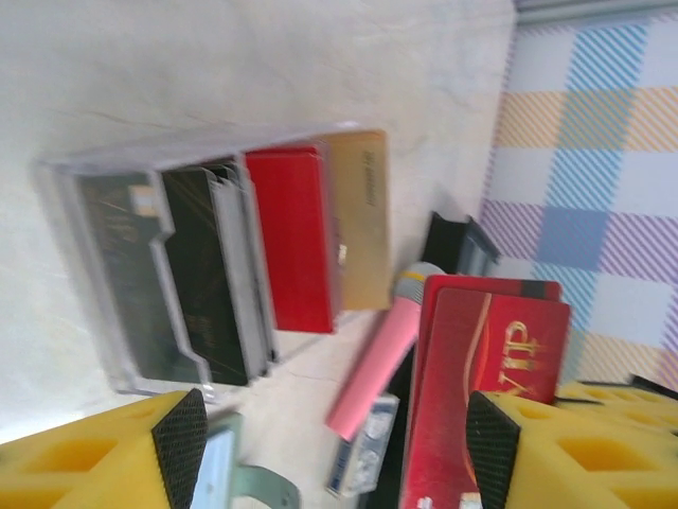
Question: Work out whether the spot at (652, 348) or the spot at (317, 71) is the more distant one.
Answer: the spot at (652, 348)

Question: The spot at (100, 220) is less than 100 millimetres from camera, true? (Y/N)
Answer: N

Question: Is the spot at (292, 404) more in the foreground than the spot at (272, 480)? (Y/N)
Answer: N

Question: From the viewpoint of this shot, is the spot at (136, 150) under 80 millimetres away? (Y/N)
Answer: N

